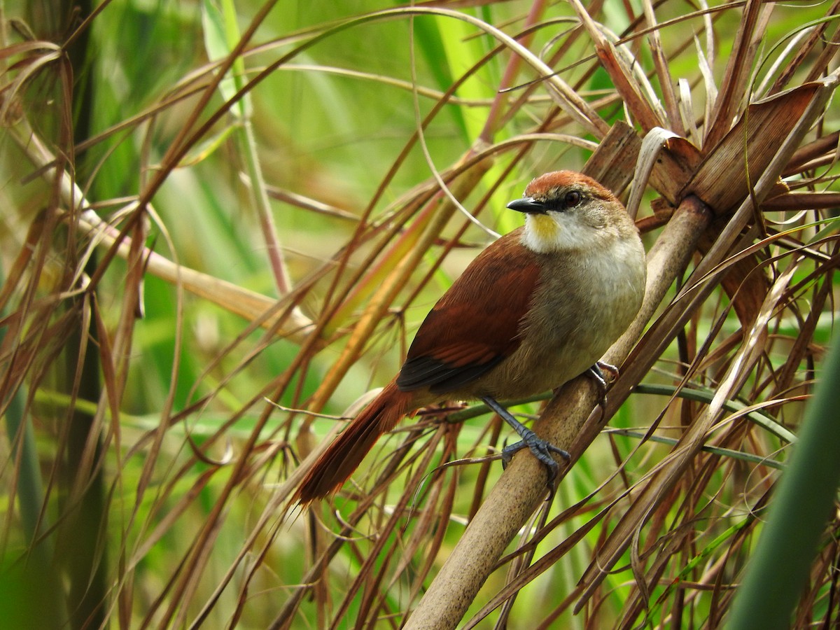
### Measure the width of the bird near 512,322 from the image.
about 59mm

